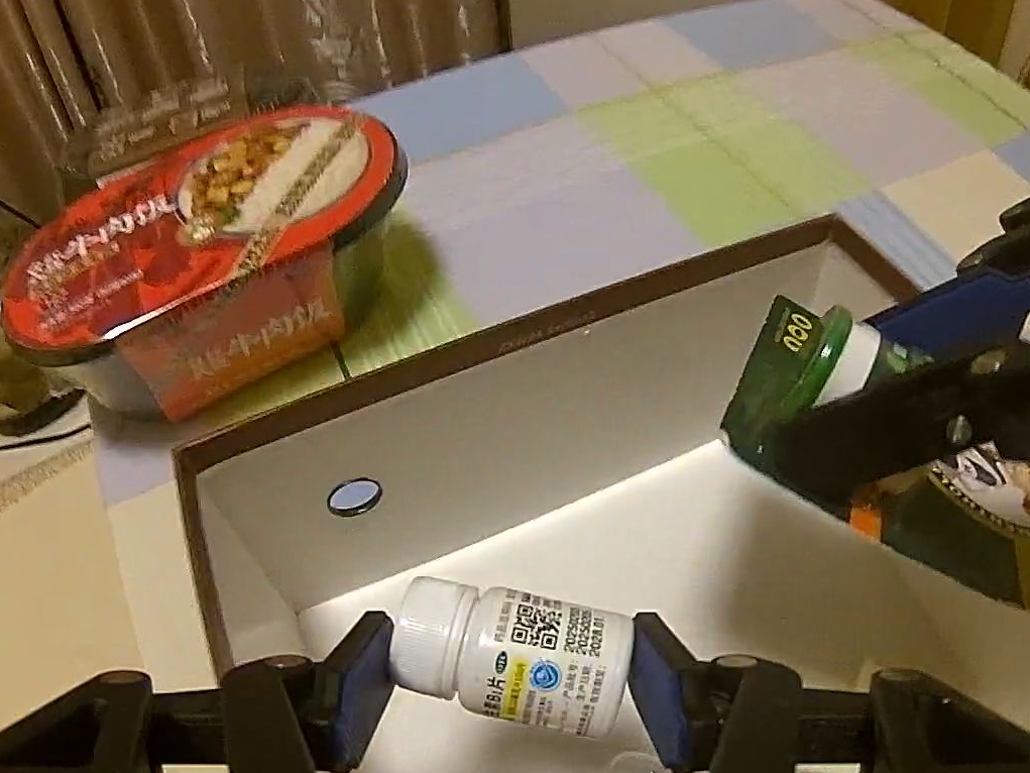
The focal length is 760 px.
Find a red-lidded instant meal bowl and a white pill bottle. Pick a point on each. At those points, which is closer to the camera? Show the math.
Red-lidded instant meal bowl: at (229, 258), depth ~ 29.2 cm
White pill bottle: at (516, 655), depth ~ 13.6 cm
Compare the depths: 13.6 < 29.2
Answer: white pill bottle
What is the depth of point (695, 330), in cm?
26.3
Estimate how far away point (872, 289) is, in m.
0.25
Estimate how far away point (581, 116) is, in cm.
49.7
